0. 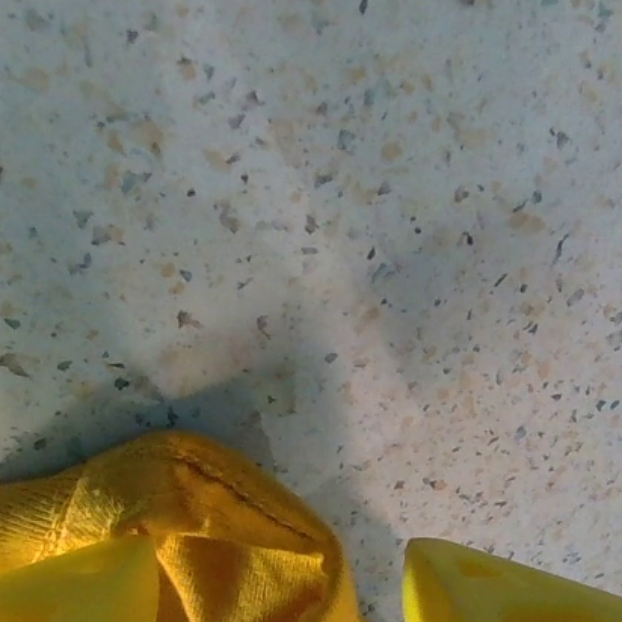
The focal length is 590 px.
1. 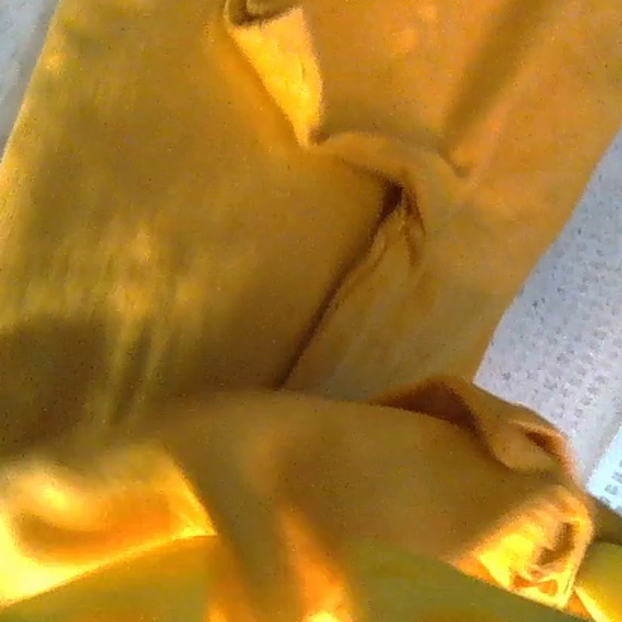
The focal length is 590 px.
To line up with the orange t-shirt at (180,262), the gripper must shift left.
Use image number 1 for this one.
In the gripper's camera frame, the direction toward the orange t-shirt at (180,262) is up.
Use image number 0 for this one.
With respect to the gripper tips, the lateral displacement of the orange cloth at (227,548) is 0.008 meters to the left.
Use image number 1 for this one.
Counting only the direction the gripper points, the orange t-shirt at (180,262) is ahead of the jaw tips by 0.067 meters.
